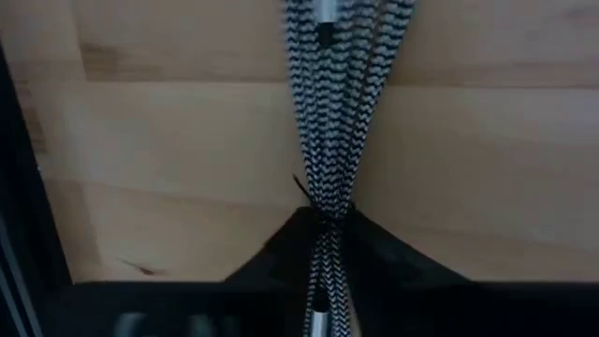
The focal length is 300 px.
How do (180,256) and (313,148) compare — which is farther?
(180,256)

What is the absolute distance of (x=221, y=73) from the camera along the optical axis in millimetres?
105

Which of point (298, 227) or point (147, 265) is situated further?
point (147, 265)

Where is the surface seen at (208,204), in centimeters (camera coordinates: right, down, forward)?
(-3.9, 1.4, 12.5)

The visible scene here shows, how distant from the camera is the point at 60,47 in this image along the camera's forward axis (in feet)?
0.40

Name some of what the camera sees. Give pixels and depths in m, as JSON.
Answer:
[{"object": "tied waist", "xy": [325, 201], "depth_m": 0.092}]

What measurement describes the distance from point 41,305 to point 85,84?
12.9cm

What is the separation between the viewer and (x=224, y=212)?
0.407 ft

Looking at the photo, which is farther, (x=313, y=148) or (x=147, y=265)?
(x=147, y=265)

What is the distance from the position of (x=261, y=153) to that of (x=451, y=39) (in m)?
0.07

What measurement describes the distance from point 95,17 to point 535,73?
0.15 metres

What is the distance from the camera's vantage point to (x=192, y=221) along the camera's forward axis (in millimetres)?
131

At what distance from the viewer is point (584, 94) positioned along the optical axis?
0.250 feet

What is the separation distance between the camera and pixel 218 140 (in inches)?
4.49

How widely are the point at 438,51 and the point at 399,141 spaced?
27 mm

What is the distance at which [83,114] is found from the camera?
131 mm

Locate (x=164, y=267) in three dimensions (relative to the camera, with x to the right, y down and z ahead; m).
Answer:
(-0.067, 0.047, 0.146)

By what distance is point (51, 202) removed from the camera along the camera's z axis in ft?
0.51
